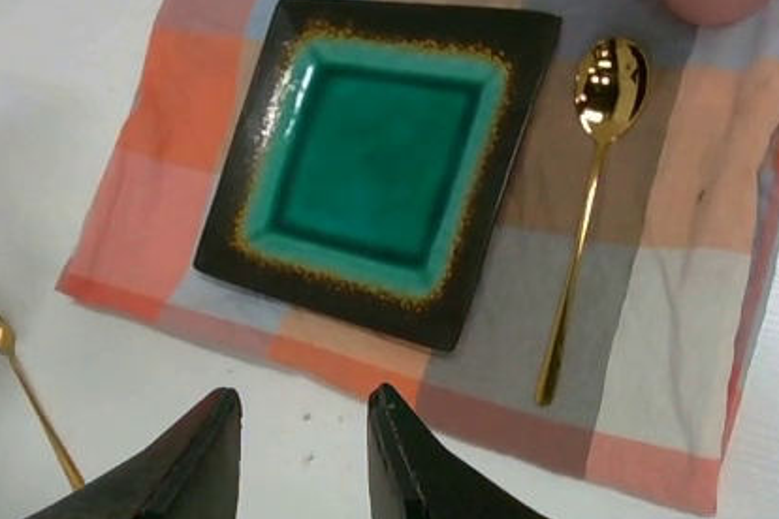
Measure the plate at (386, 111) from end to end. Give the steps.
Real size ≈ 20.5 cm
Endpoints: (322, 311), (422, 5)
Size in the image = sqrt((422 - 322)^2 + (311 - 5)^2) = 322 px
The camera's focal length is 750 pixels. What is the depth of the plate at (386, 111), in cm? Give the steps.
Distance from the camera = focal length * real size / size in the image = 750 * 20.5 / 322 = 47.7 cm
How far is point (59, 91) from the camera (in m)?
0.654
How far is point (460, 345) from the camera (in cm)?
43.6
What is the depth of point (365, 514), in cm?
45.5
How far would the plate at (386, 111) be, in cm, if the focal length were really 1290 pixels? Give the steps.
Distance from the camera = focal length * real size / size in the image = 1290 * 20.5 / 322 = 82.1 cm
